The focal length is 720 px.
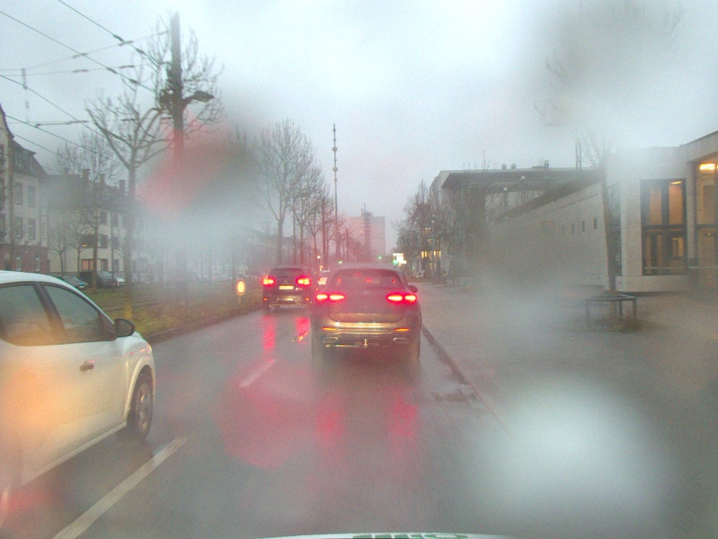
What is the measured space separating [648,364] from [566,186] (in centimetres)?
3983

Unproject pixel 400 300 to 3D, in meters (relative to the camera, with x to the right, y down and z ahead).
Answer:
(0.66, 0.46, 11.42)

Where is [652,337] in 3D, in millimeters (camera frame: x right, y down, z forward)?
(5557, 1217, 13638)

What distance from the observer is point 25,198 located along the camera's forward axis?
7830cm

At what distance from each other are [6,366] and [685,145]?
28744 mm

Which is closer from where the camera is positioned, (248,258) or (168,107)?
(168,107)

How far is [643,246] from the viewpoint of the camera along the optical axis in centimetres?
3376

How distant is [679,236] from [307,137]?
75.4 feet

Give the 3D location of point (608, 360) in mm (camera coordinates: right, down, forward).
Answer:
(3826, 1330, 11051)

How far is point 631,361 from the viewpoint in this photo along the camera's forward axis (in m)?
10.7

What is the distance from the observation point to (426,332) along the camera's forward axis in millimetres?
11345

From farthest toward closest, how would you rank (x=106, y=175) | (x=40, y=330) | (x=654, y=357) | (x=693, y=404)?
1. (x=106, y=175)
2. (x=654, y=357)
3. (x=693, y=404)
4. (x=40, y=330)

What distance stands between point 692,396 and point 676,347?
4335 mm

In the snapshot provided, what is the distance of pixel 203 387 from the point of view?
31.6 ft

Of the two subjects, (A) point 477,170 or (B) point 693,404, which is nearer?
(B) point 693,404

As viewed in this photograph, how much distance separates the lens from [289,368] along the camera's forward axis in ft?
37.1

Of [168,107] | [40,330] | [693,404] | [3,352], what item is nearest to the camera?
[3,352]

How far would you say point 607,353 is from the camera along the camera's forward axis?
1177cm

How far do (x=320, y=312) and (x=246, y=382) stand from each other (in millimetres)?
2002

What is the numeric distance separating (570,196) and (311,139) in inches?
658

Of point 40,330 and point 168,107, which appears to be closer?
point 40,330

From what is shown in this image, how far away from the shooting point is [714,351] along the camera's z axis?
1118 cm

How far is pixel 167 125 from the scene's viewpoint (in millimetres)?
17217
